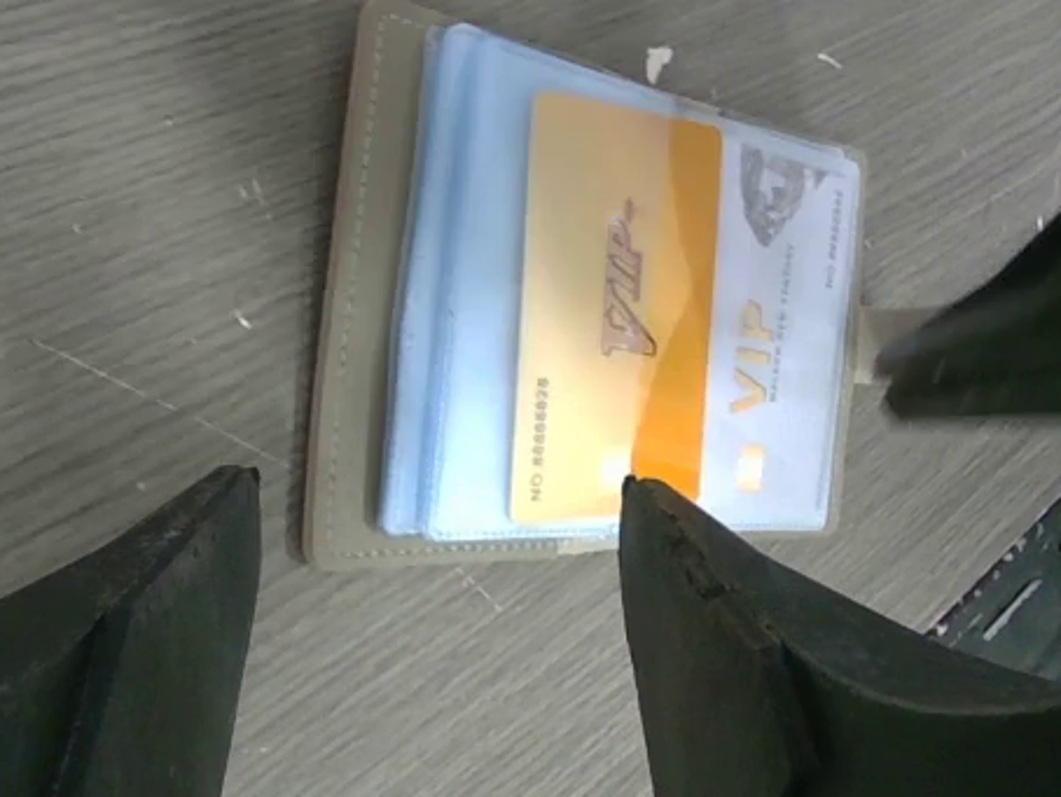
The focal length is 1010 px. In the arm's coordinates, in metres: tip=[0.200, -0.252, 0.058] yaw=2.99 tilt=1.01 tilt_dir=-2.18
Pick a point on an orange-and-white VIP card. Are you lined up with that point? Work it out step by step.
Orange-and-white VIP card: pixel (620, 307)
Spot straight below the gripper: (304, 467)
Gap right in the image: about 0.068 m
Gap up in the image: about 0.031 m
Image right, in the arm's axes = (cos(yaw), sin(yaw)) = (cos(2.99), sin(2.99)) = (-0.989, 0.151)
Image up, in the arm's axes = (-sin(yaw), cos(yaw)) = (-0.151, -0.989)
Move = gap right * image right + gap up * image up = 0.068 * (-0.989, 0.151) + 0.031 * (-0.151, -0.989) = (-0.072, -0.020) m
Goal = tip + move = (0.200, -0.252) + (-0.072, -0.020) = (0.128, -0.272) m
Length of the move = sqrt((-0.072)^2 + (-0.020)^2) = 0.075 m
Lined up (within 0.02 m)? 0.075 >= 0.02, so no
